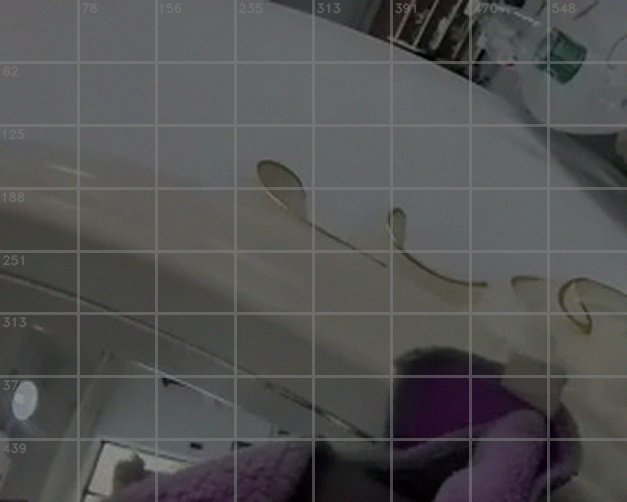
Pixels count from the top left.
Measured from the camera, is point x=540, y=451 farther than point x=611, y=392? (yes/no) No
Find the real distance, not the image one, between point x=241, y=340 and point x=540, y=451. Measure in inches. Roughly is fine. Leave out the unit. 4
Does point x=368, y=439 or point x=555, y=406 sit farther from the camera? point x=368, y=439
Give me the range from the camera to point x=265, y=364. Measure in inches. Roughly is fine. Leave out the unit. 5
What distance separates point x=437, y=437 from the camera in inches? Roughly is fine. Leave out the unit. 4
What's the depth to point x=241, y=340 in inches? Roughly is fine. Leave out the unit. 5
